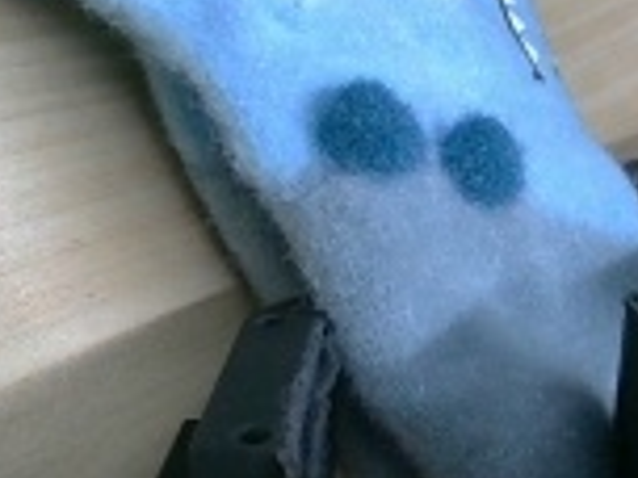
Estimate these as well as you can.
Which is closest to the camera between the surface at <216, 27> and the surface at <274, 463>? Reply in plain English. Answer: The surface at <274, 463> is closest.
Which is nearest the camera out of the surface at <589, 224> and the surface at <333, 345>? Reply in plain English. Answer: I'd say the surface at <333, 345>.
which is deeper the surface at <551, 27> or the surface at <396, 203>
Reply in plain English. Answer: My answer is the surface at <551, 27>.
What distance separates the greyish cuff located at <497, 442> from the camera? Reply in plain English. Answer: Approximately 3.6 inches.
